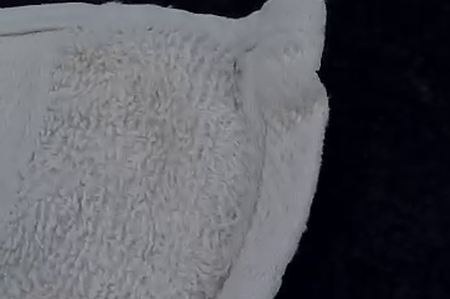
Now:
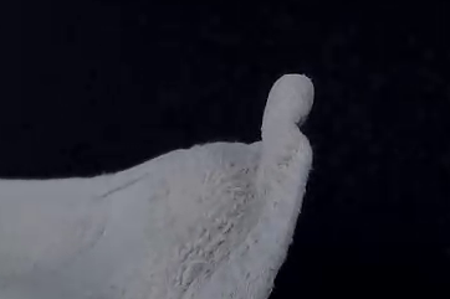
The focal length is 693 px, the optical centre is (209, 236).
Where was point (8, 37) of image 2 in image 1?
out of view
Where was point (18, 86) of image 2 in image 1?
out of view
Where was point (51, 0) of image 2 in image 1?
out of view
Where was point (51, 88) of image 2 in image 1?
out of view
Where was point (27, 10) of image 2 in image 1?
out of view
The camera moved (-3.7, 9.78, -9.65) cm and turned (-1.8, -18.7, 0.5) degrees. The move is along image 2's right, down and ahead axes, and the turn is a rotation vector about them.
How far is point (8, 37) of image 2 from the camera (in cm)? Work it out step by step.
In image 1: out of view, so can't triangulate
Depth by eye ~ 30.5 cm
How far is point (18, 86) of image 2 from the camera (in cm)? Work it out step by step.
In image 1: out of view, so can't triangulate
Depth by eye ~ 28.7 cm
